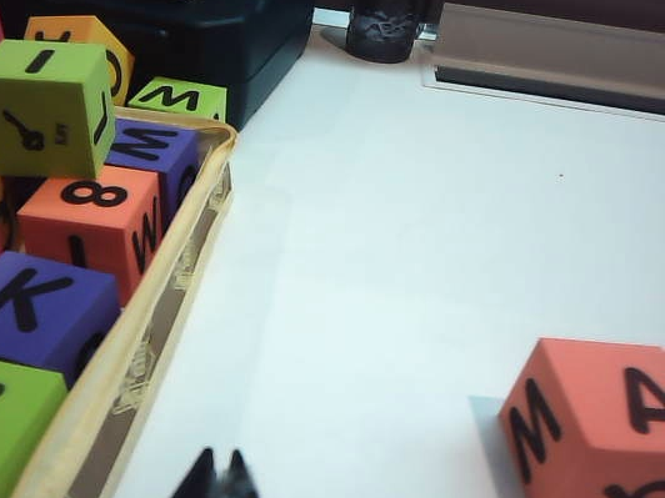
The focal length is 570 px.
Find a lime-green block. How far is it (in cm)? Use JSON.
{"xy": [41, 107], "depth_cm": 25.7}
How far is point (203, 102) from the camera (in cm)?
36.9
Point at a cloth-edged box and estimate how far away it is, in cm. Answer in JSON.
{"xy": [134, 357], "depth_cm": 21.2}
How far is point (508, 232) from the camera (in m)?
0.375
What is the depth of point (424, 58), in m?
0.636
